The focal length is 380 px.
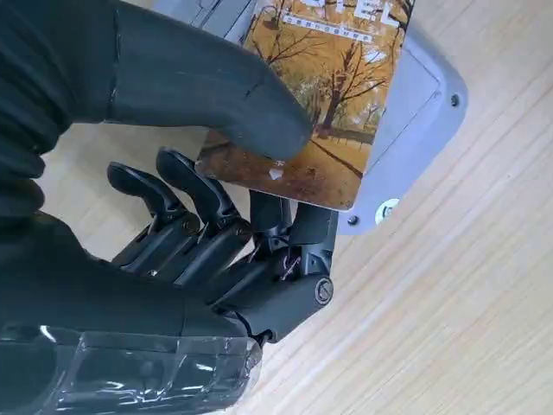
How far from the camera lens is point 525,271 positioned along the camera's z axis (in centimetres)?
19.4

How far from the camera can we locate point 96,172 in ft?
0.603

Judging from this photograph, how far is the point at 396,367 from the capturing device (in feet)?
0.668

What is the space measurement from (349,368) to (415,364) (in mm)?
38

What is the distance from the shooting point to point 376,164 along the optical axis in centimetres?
16.5

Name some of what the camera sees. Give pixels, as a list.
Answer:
- card (326,95)

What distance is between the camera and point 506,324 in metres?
0.203

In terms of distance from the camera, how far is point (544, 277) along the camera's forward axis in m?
0.196

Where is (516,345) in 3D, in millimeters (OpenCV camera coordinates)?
(140, 81, 208)

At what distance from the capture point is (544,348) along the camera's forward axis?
0.691 feet

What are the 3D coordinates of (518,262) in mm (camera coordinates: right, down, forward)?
(130, 30, 192)

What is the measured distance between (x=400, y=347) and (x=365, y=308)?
0.113 ft

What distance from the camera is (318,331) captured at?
7.57 inches

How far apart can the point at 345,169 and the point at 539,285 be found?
0.514ft

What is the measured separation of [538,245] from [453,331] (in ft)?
0.214
